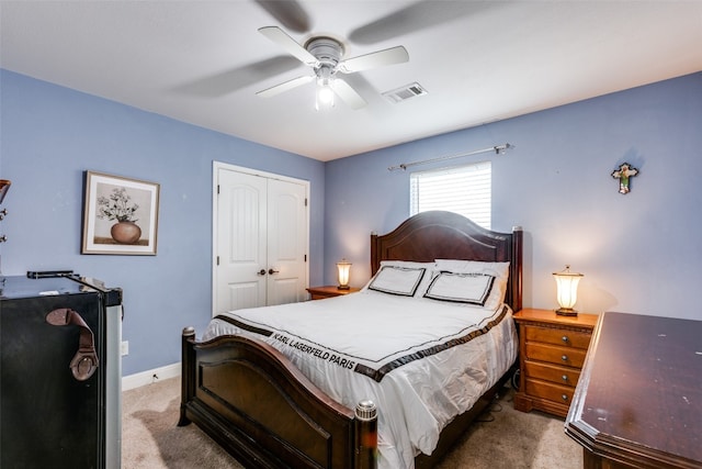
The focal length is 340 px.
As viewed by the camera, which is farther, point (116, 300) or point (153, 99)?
point (153, 99)

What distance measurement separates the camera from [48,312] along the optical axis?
83 centimetres

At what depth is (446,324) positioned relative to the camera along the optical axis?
2191 millimetres

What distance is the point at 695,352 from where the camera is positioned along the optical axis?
1316 millimetres

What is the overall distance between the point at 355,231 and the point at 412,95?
6.80 ft

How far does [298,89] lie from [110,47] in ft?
4.00

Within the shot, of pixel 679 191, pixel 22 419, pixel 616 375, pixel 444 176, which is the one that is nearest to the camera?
pixel 22 419

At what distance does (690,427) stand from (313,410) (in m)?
1.22

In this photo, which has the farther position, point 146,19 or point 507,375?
point 507,375

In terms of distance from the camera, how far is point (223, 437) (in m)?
1.97

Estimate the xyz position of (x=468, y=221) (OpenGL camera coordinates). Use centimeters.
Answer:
(117, 13, -334)

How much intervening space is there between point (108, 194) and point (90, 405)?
2.51m

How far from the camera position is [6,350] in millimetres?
768

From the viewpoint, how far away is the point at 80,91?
8.84 feet

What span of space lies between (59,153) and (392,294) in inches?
118

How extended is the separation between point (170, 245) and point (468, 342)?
277 centimetres

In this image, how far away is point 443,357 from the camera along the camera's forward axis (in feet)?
5.75

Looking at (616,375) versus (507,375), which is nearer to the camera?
(616,375)

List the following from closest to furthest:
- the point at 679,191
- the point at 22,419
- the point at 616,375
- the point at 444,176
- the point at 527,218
the point at 22,419, the point at 616,375, the point at 679,191, the point at 527,218, the point at 444,176

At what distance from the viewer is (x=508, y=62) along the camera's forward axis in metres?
2.24

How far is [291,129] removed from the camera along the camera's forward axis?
3514 mm

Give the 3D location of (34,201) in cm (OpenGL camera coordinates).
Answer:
(-233, 24, -248)

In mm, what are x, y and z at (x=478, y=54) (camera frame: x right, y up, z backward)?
(816, 1149, -2154)
